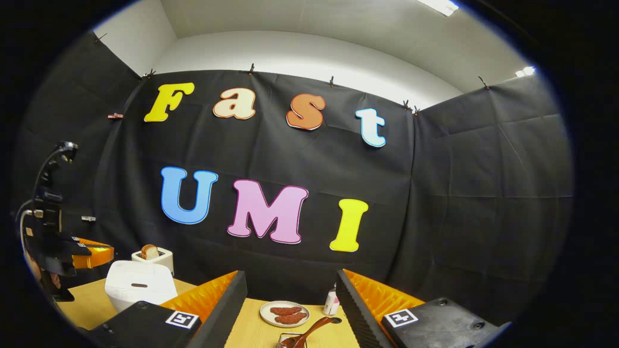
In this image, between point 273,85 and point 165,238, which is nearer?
point 165,238

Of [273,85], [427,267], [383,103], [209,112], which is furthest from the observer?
[383,103]

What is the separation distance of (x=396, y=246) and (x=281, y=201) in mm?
707

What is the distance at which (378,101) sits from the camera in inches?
44.32

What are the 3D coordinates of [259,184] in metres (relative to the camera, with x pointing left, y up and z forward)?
(0.235, -0.052, 0.864)

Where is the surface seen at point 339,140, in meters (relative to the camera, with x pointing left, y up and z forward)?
(-0.162, 0.204, 0.988)

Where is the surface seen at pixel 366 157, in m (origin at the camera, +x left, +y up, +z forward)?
(-0.309, 0.101, 0.996)

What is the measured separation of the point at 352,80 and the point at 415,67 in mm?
1202

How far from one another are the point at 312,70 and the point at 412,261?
1477mm

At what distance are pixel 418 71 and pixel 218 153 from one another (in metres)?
2.21

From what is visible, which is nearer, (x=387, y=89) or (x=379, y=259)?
(x=379, y=259)

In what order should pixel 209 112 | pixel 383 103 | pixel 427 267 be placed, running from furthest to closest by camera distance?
pixel 383 103 > pixel 209 112 > pixel 427 267

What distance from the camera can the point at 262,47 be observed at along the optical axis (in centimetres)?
108.5

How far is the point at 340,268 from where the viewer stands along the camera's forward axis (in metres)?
0.85

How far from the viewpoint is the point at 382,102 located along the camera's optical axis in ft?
3.71

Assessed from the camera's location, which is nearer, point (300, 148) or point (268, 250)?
point (268, 250)

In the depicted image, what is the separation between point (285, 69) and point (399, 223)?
4.259ft

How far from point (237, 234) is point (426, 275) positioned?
3.214 feet

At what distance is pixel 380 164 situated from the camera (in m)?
1.00

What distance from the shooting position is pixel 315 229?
2.849 ft

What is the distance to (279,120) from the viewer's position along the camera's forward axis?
0.95 m

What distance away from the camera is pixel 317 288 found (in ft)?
2.63

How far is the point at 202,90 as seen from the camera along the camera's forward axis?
2.775 ft
